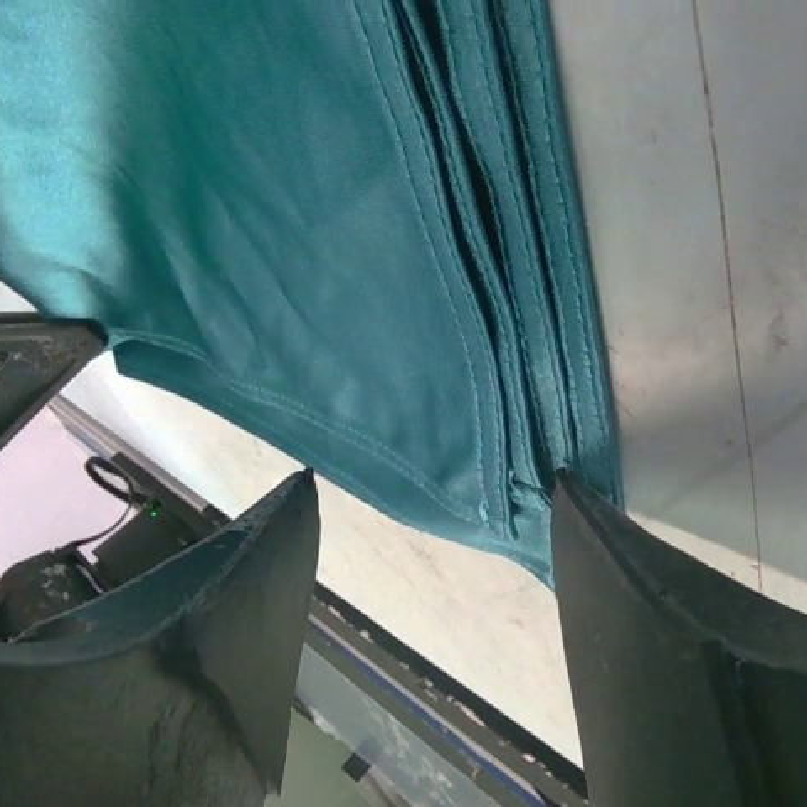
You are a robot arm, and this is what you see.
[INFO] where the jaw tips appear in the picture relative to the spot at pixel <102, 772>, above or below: above
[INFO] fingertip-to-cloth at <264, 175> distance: 7.3cm
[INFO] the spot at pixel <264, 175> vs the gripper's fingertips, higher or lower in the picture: higher
